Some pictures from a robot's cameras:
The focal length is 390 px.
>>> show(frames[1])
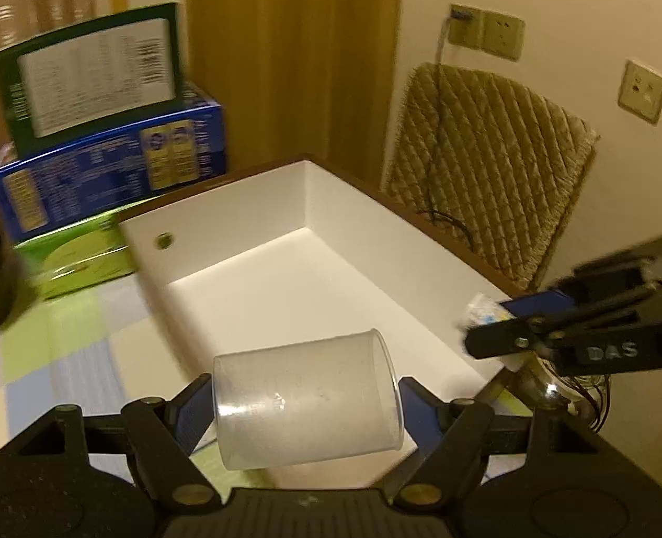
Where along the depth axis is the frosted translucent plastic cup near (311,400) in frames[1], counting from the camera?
That's 134mm.
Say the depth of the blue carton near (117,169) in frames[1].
375mm or so.
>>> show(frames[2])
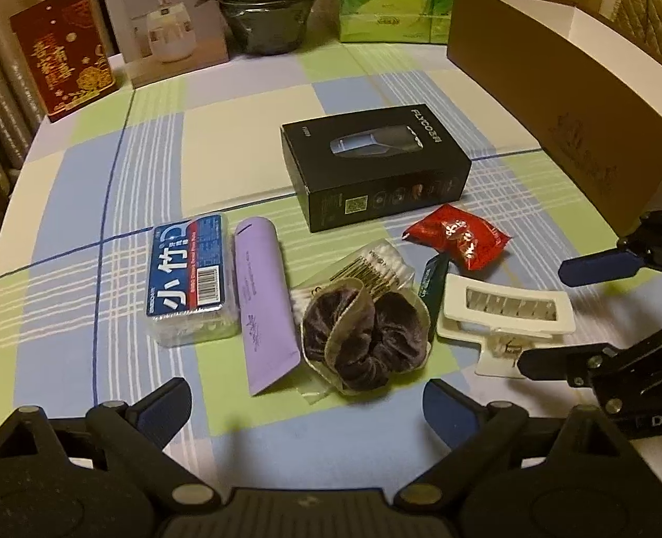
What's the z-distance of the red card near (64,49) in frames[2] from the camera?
337mm.
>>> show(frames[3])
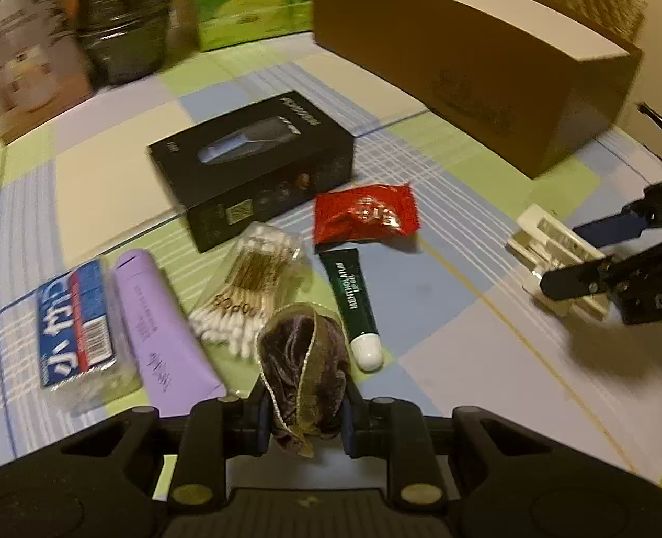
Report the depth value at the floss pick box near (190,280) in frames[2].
Somewhere near 222mm.
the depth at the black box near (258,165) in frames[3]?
Estimated at 237mm.
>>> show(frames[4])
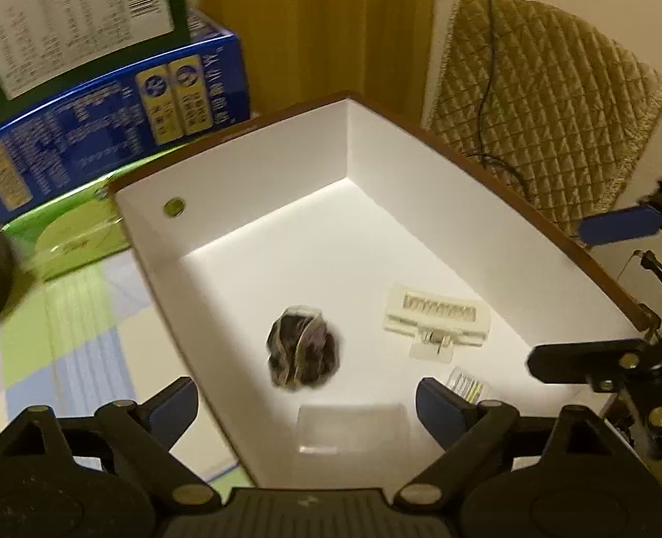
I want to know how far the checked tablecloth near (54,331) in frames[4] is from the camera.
Around 319mm.
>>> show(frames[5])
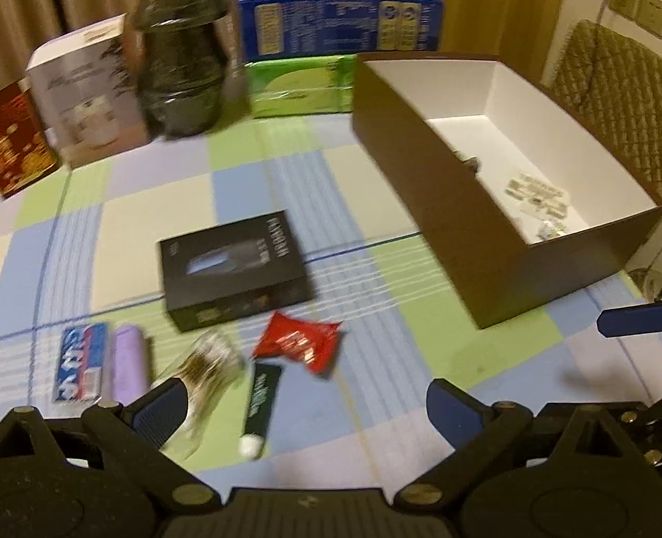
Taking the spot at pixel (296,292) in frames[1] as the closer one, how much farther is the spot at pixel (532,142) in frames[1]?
Depth difference is 175mm.
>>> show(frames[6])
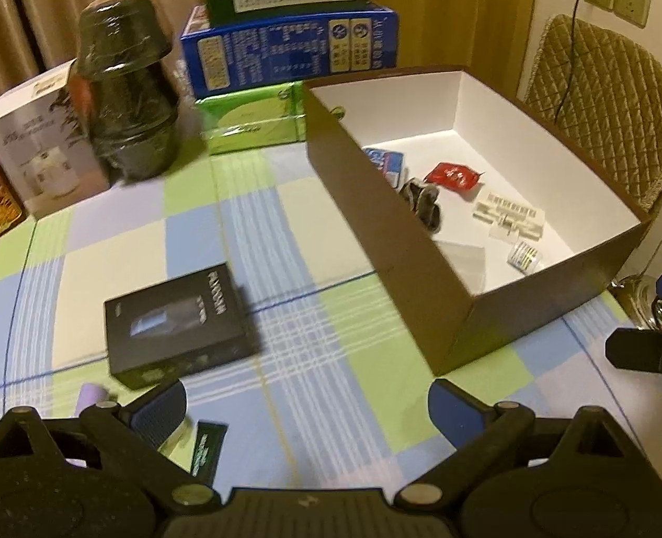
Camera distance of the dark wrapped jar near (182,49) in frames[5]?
I'd estimate 419mm.
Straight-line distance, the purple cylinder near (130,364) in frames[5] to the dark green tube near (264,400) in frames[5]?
They're about 115mm apart.
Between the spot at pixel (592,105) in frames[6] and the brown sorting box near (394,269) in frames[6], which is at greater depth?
The farther one is the spot at pixel (592,105) in frames[6].
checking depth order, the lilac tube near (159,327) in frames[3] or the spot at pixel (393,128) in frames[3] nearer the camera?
Closer: the lilac tube near (159,327) in frames[3]
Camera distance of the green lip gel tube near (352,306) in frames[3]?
Roughly 212mm.
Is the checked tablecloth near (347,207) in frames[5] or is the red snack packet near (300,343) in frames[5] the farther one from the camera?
It's the checked tablecloth.
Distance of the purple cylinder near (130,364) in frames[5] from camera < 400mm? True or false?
True
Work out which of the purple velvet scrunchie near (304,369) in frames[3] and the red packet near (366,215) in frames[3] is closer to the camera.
It looks like the purple velvet scrunchie is nearer.
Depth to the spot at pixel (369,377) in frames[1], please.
Estimated at 144mm.
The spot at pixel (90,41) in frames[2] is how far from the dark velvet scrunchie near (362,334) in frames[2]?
477mm or so.
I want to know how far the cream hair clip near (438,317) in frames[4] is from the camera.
It's roughly 304mm from the lens.
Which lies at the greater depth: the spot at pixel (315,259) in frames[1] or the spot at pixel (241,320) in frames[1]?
The spot at pixel (315,259) in frames[1] is farther.
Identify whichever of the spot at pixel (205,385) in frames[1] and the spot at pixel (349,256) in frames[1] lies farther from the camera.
The spot at pixel (349,256) in frames[1] is further.
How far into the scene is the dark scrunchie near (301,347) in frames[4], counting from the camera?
That's 257mm.
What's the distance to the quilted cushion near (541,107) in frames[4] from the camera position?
Close to 572mm.
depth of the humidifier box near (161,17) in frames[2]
It's roughly 371mm from the lens.
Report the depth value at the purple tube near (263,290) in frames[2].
About 225mm from the camera.
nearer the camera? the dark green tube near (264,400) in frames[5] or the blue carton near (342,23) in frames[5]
Pretty sure it's the dark green tube.
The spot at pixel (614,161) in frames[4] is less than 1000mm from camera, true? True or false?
True
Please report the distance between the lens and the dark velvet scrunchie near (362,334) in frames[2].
I'd say 173mm.
